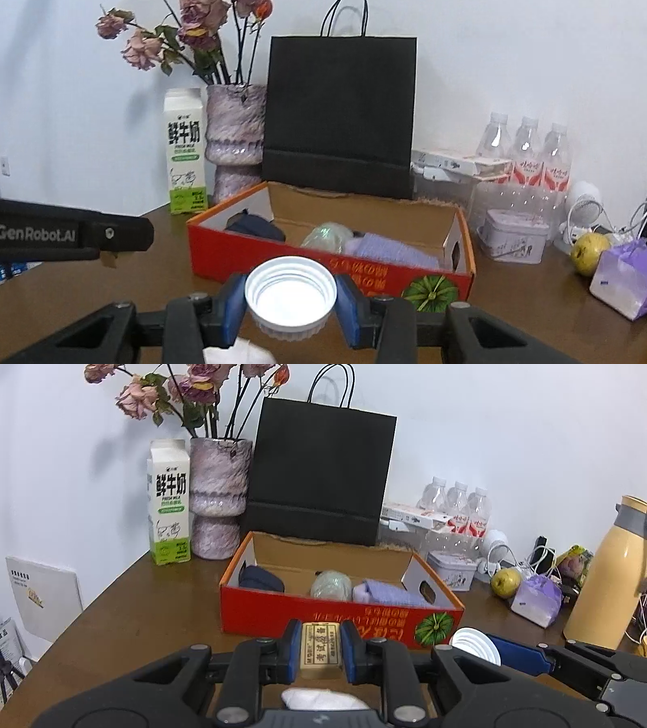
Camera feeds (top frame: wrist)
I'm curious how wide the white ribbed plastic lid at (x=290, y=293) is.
35mm
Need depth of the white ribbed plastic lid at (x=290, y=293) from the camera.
134mm
